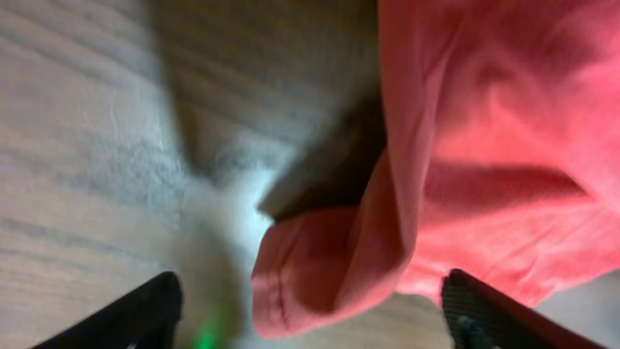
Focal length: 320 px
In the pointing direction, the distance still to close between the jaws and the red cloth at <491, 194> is 4.6 centimetres.
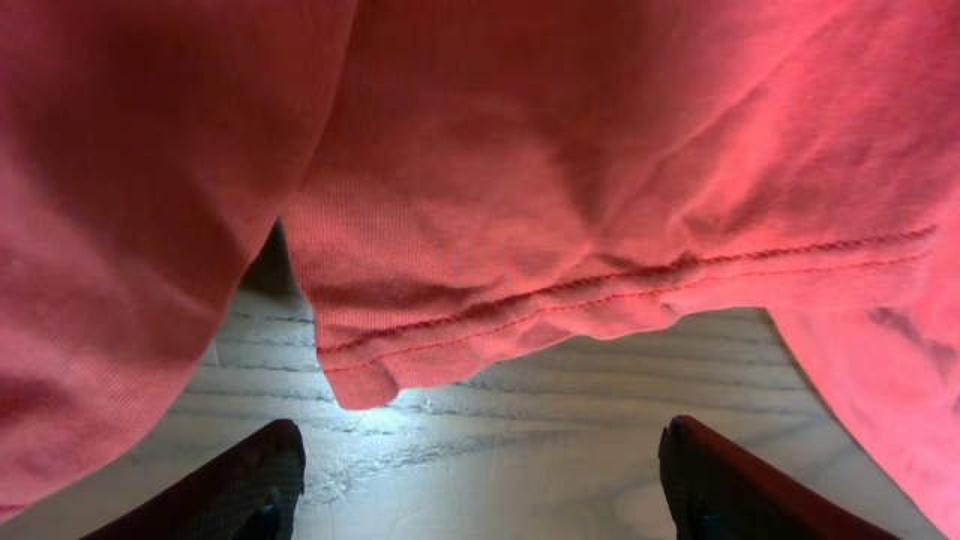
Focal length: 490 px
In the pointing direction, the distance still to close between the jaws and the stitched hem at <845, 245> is 4.3 centimetres.
